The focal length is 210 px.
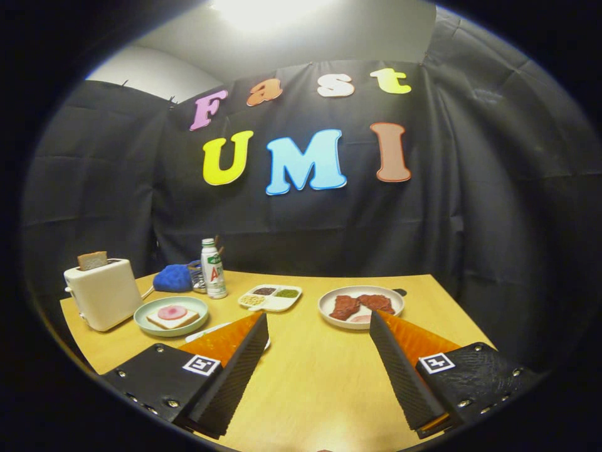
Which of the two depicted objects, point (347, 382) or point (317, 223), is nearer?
point (347, 382)

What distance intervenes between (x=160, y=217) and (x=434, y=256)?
4.379 ft

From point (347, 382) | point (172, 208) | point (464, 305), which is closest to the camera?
point (347, 382)

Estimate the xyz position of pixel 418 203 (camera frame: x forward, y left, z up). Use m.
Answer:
(0.585, -0.378, 0.090)

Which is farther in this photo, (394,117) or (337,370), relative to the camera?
(394,117)

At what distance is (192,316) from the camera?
13.88 inches

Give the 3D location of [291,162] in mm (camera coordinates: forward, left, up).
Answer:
(741, 38, 275)

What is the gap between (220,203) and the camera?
2.803 ft

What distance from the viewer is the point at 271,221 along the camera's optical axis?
2.526ft

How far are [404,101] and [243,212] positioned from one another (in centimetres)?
80.6

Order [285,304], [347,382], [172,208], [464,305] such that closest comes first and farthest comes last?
[347,382] → [285,304] → [464,305] → [172,208]

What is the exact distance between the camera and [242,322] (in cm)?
12.3

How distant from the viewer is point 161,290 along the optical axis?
1.789ft

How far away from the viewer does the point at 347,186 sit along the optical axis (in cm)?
67.3

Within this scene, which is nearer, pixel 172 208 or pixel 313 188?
pixel 313 188

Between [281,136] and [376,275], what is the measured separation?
2.324 ft

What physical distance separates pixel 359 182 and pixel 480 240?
485mm

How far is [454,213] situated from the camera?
535 mm

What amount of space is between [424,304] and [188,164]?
118.8 centimetres

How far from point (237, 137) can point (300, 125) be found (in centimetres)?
30.0

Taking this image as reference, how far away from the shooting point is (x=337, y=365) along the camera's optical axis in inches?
8.81

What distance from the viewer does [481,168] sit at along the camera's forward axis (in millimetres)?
459

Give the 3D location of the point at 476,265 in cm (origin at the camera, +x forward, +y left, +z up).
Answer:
(50.5, -60.4, -15.1)
